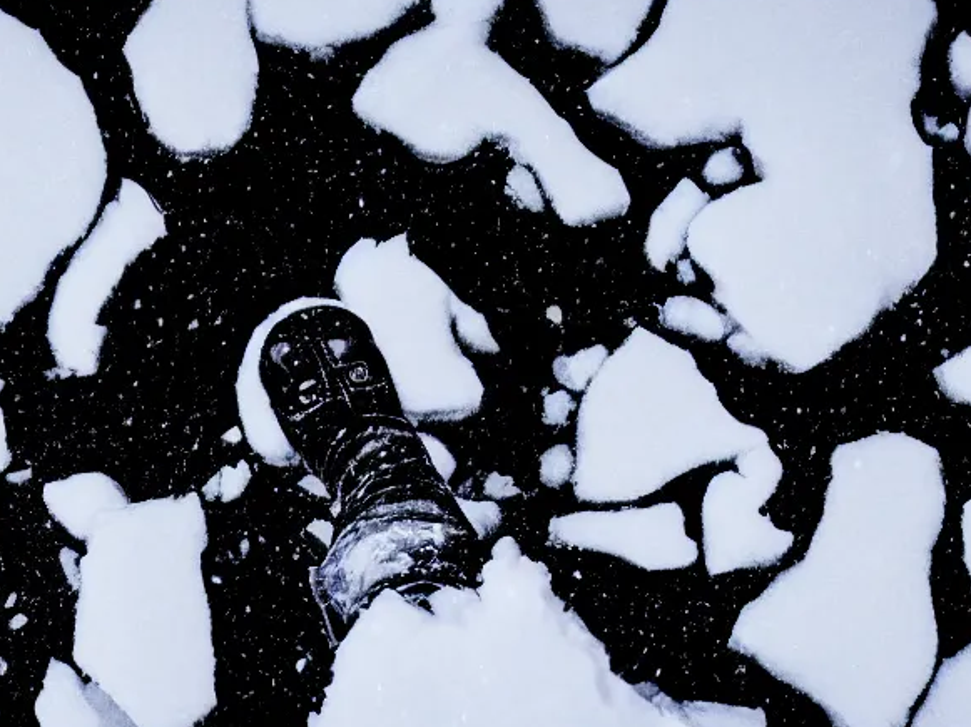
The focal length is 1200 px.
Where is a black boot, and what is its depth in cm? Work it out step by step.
Position in the image: (363, 465)
Edges: (303, 310), (420, 595)
Size in pixels = √((420 - 303)² + (595 - 310)²) = 308 px
True size ≈ 30.3 cm
Depth = focal length × true size / size in pixels = 1200 × 30.3 / 308 = 118.1 cm
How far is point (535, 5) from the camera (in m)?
1.286
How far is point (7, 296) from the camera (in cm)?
126.2
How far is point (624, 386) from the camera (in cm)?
127.2
